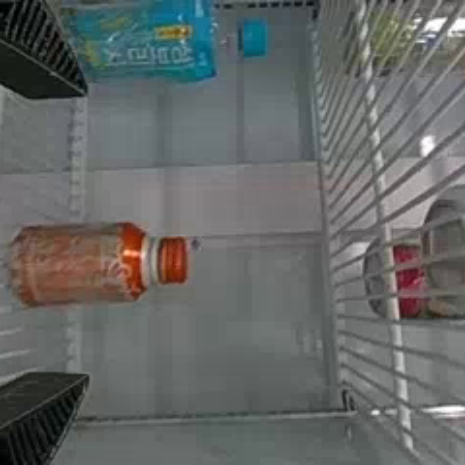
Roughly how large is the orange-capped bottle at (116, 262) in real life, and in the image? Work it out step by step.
True size ~ 12.9 cm
Opposite edges: (10, 267), (186, 260)
Apparent size = sqrt((186 - 10)**2 + (267 - 260)**2) = 176 px
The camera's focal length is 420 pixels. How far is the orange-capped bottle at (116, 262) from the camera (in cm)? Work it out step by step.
Distance = focal length * true size / apparent size = 420 * 12.9 / 176 = 30.8 cm
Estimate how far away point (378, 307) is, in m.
0.321
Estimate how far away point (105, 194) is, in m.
0.483
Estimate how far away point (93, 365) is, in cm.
46.3
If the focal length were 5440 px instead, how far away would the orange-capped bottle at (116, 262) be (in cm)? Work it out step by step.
Distance = focal length * true size / apparent size = 5440 * 12.9 / 176 = 398.7 cm
